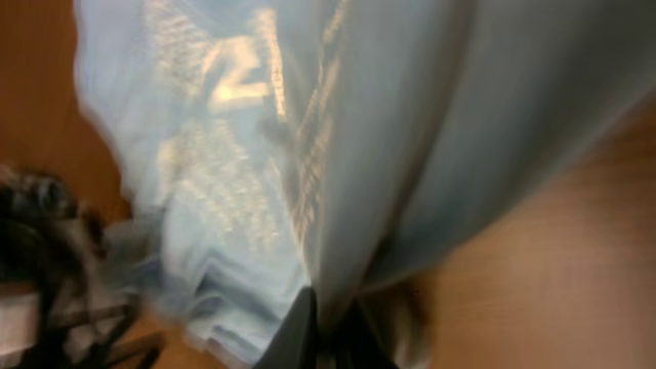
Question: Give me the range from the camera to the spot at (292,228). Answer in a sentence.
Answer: In this image, the depth of the spot at (292,228) is roughly 0.26 metres.

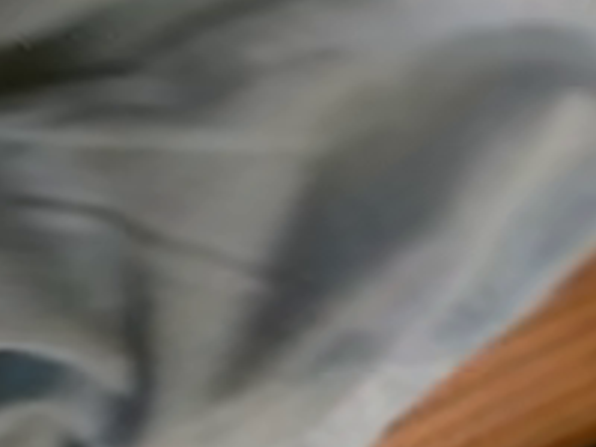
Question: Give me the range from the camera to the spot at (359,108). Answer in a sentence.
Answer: In this image, the depth of the spot at (359,108) is roughly 0.18 metres.

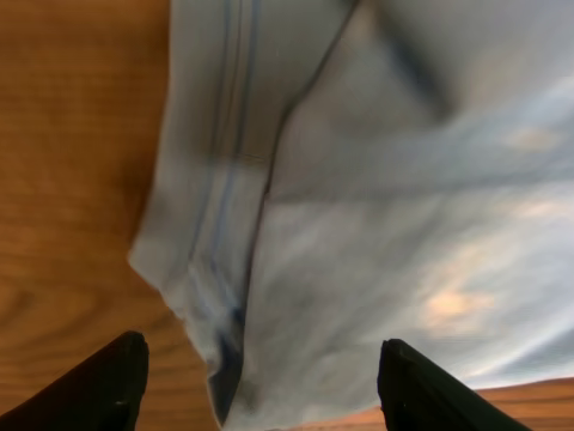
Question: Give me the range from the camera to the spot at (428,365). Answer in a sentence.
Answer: In this image, the depth of the spot at (428,365) is roughly 0.08 metres.

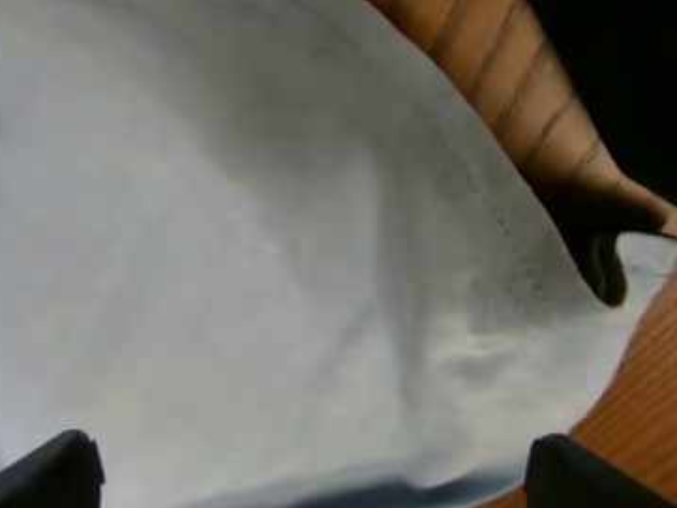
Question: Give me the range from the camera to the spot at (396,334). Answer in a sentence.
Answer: In this image, the depth of the spot at (396,334) is roughly 0.18 metres.

